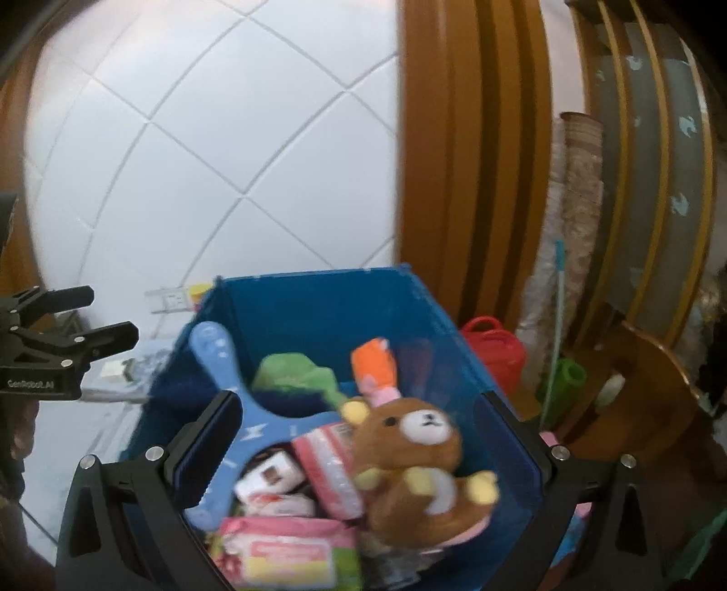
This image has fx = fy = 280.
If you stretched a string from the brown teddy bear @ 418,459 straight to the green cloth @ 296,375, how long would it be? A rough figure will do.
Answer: Close to 0.36 metres.
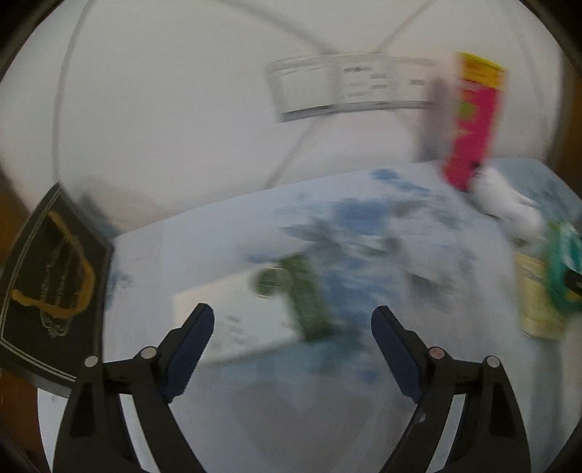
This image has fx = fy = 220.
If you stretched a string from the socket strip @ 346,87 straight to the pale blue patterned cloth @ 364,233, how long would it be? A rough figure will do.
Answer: Close to 0.19 metres.
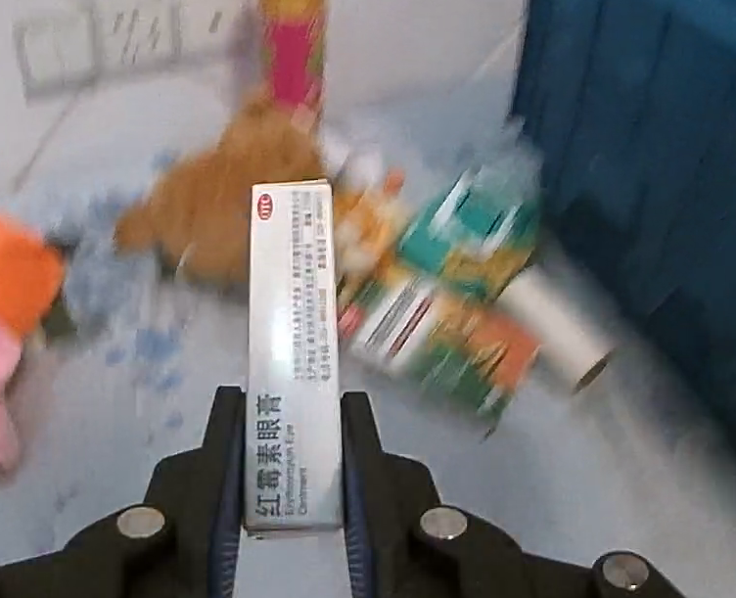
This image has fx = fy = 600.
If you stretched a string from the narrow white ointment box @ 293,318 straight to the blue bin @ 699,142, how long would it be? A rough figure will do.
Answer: Close to 0.31 metres.
